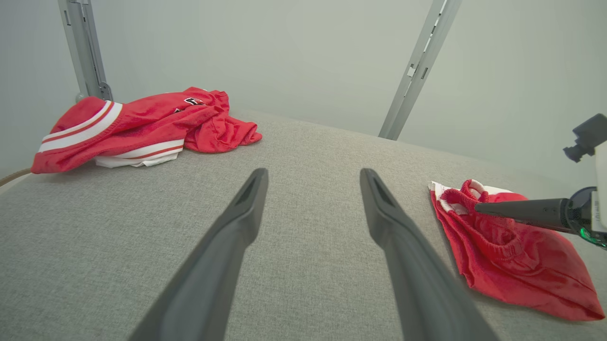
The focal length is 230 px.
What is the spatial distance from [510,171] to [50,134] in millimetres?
805

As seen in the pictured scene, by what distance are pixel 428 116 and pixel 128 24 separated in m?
1.003

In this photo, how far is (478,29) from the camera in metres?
0.648

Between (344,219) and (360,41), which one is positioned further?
(360,41)

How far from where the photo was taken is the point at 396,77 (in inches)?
28.82

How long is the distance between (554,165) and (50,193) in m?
1.392

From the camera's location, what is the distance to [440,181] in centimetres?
38.9

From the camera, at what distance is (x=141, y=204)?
0.790ft

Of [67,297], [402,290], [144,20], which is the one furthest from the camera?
[144,20]

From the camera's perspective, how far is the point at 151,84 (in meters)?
0.772

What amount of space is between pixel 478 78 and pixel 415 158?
0.503m

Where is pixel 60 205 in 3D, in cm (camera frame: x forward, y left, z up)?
(22.4, 24.8, -4.5)

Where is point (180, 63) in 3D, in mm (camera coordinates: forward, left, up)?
(734, 394, 318)

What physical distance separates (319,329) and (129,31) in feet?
3.000

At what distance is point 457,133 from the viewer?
0.819 m

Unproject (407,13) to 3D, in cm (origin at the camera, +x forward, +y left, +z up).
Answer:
(63.8, -29.2, 41.9)

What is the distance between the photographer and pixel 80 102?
255 millimetres

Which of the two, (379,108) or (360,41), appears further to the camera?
(379,108)

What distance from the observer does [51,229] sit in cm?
20.2

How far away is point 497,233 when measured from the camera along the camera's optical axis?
0.818 ft

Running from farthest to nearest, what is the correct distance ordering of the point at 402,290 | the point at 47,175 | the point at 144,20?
the point at 144,20 → the point at 47,175 → the point at 402,290

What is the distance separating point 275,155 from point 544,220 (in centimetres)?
31.2

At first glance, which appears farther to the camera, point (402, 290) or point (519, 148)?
point (519, 148)
